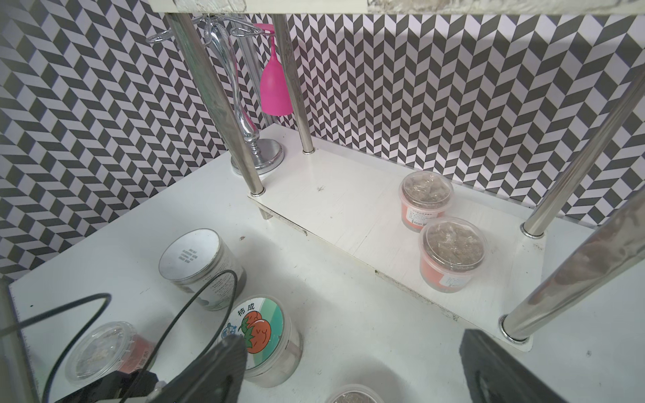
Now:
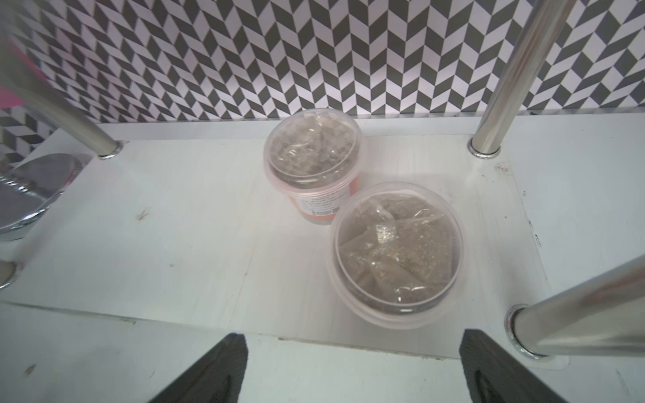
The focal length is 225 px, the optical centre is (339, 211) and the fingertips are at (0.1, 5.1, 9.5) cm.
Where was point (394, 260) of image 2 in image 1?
[450, 248]
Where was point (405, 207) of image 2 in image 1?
[464, 233]
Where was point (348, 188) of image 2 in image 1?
[436, 216]
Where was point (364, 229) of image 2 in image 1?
[440, 232]
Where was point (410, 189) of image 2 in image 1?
[470, 227]
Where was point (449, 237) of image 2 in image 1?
[480, 251]
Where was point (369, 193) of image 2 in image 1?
[447, 220]
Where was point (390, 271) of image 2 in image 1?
[447, 252]
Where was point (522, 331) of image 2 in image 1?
[507, 325]
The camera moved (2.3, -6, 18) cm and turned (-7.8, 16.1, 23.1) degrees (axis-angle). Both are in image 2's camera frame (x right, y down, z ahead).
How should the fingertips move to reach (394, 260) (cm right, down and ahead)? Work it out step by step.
Same point in image 1: (450, 248)
Lens distortion: small
With the camera's turn undone = (450, 248) rotated by (7.8, -16.1, -23.1) degrees = (380, 186)
Disparity in y = 186 − 260 = -74 px
Pixels from centre = 186 − 211 = -25 px
Depth = (focal length × move down − pixels from centre × move ahead) ÷ disparity = (225 × (-6) − (-25) × 18) ÷ (-74) = (-1350 − (-450)) ÷ (-74) = -900 ÷ (-74) = 12.2 cm
Right of the camera ≈ 2.9 cm
Down from the camera ≈ 2.5 cm
Offset = (right, down, depth) − fingertips = (2.9, 2.5, 12.2) − (0.1, 5.1, 9.5) = (2.8, -2.6, 2.7) cm
Would the fingertips close on that exact spot? no
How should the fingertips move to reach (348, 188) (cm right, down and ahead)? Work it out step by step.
Same point in image 1: (436, 216)
Lens distortion: small
With the camera's turn undone = (436, 216) rotated by (7.8, -16.1, -23.1) degrees = (359, 162)
Disparity in y = 162 − 188 = -26 px
Pixels from centre = 162 − 211 = -49 px
Depth = (focal length × move down − pixels from centre × move ahead) ÷ disparity = (225 × (-6) − (-49) × 18) ÷ (-26) = (-1350 − (-882)) ÷ (-26) = -468 ÷ (-26) = 18.0 cm
Right of the camera = (x − centre x) × depth ÷ focal length = (348 − 339) × 18.0 ÷ 225 = 0.7 cm
Down from the camera = (y − centre y) × depth ÷ focal length = (188 − 211) × 18.0 ÷ 225 = -1.8 cm
Offset = (right, down, depth) − fingertips = (0.7, -1.8, 18.0) − (0.1, 5.1, 9.5) = (0.6, -6.9, 8.5) cm
Would the fingertips close on that exact spot? no
